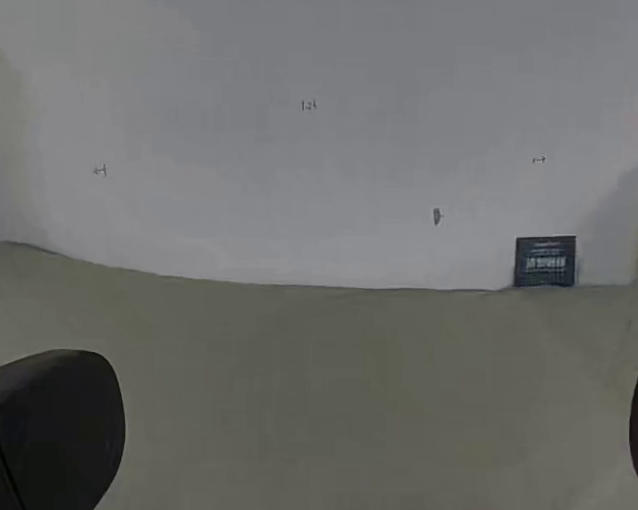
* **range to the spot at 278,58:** 107.9 cm
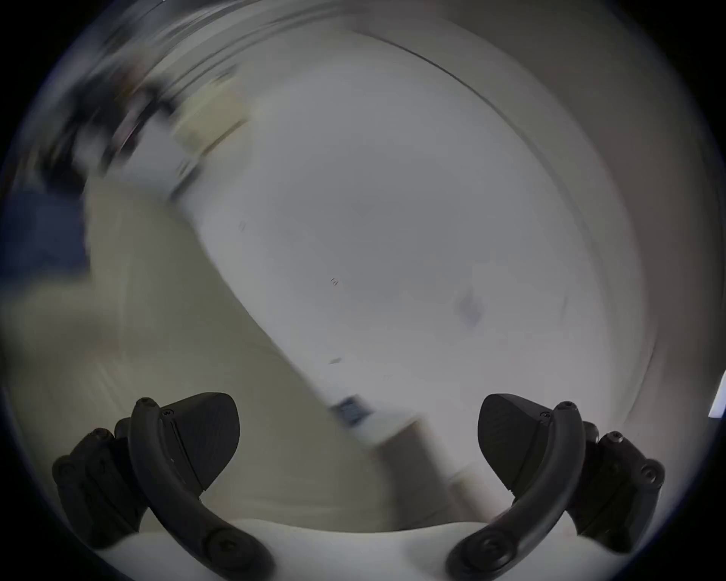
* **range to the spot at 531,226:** 134.2 cm
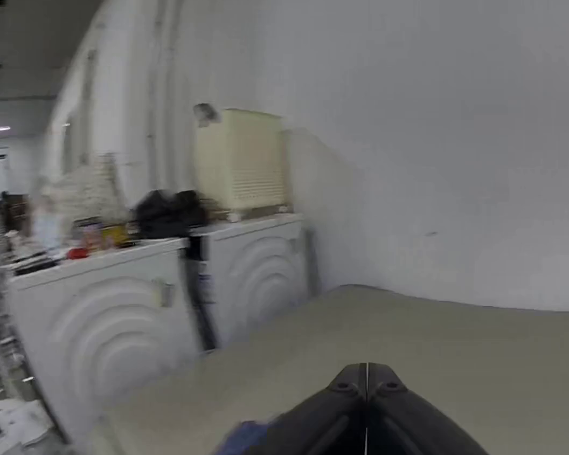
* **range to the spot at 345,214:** 140.3 cm
